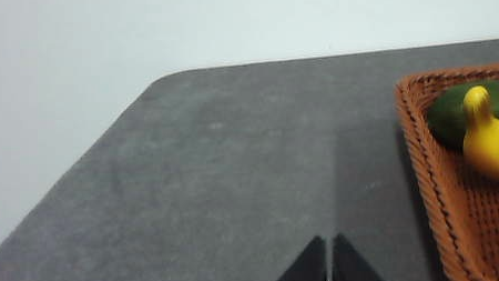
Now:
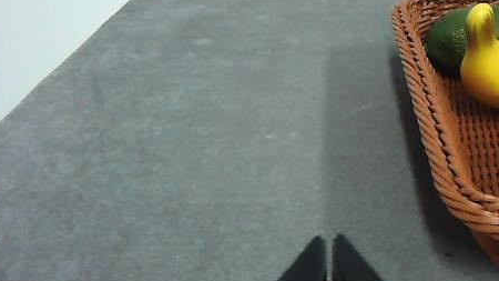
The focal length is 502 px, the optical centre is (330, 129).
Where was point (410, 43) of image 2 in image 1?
[413, 123]
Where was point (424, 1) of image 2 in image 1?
[424, 79]
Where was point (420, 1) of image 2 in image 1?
[421, 79]
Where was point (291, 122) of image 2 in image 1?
[303, 204]
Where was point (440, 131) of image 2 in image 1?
[446, 214]
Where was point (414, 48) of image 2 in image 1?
[417, 127]
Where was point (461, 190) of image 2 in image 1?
[470, 276]
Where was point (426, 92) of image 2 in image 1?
[430, 173]
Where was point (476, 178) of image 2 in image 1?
[487, 256]
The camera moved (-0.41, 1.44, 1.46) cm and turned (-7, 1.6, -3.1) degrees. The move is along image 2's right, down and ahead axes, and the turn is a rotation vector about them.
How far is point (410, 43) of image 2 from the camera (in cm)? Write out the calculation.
Match in image 1: (413, 123)
Lens distortion: small
Without the rotation = (413, 123) rotated by (7, -1.6, 3.1) degrees = (401, 66)
Shift in y = 66 - 43 = 23 px
Pixels from centre = 66 - 129 = -63 px
Depth = (focal length · move down - pixels from centre · move ahead) / shift = (502 · 1.44 - (-63) · 1.46) / 23 = (722.88 - (-91.98)) / 23 = 814.86 / 23 = 35.4 cm
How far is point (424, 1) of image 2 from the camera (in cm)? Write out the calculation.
Match in image 1: (424, 79)
Lens distortion: small
Without the rotation = (424, 79) rotated by (7, -1.6, 3.1) degrees = (415, 21)
Shift in y = 21 - 1 = 20 px
Pixels from centre = 21 - 129 = -108 px
Depth = (focal length · move down - pixels from centre · move ahead) / shift = (502 · 1.44 - (-108) · 1.46) / 20 = (722.88 - (-157.68)) / 20 = 880.56 / 20 = 44.0 cm
